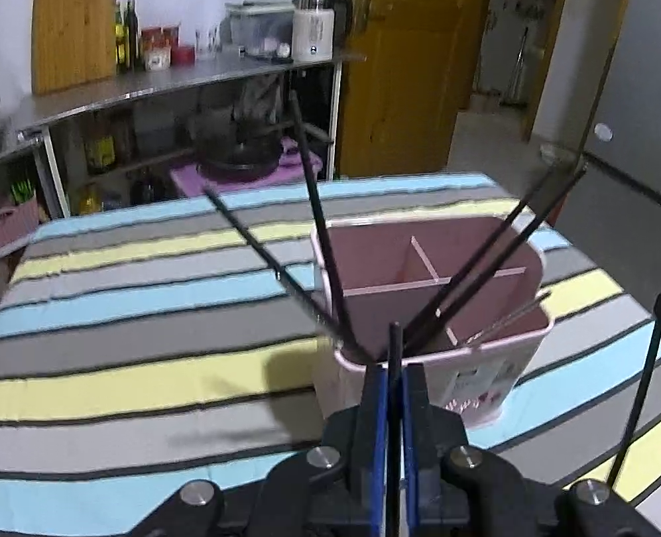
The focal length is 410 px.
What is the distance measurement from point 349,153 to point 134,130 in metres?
0.913

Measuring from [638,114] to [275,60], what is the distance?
3.778ft

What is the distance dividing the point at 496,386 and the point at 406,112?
5.834ft

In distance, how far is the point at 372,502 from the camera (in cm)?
7.0

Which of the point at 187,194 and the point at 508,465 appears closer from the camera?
the point at 508,465

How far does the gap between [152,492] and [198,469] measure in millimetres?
41

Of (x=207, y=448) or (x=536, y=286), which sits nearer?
(x=536, y=286)

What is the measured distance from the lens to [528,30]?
3206mm

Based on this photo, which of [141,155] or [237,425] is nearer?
[237,425]

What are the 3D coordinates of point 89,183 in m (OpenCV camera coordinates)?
(-0.878, -0.299, 1.265)

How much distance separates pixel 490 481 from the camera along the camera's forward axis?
6.6cm

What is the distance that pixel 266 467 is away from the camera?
0.266 meters

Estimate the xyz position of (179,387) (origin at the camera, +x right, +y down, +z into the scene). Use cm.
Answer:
(-12.7, 9.7, 31.2)

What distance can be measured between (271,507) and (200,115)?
5.262 feet

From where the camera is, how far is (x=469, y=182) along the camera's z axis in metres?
0.641

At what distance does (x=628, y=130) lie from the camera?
35.53 inches

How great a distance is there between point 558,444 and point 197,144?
58.91 inches

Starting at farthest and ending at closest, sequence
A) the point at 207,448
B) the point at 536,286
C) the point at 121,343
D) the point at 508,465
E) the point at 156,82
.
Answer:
the point at 156,82 → the point at 121,343 → the point at 207,448 → the point at 536,286 → the point at 508,465

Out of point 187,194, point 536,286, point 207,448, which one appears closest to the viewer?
point 536,286

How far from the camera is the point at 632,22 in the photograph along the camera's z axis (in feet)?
2.453

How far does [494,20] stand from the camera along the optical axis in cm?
299.9

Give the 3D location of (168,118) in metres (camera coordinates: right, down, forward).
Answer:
(-0.619, -0.548, 1.363)

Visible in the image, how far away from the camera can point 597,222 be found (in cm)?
109.4
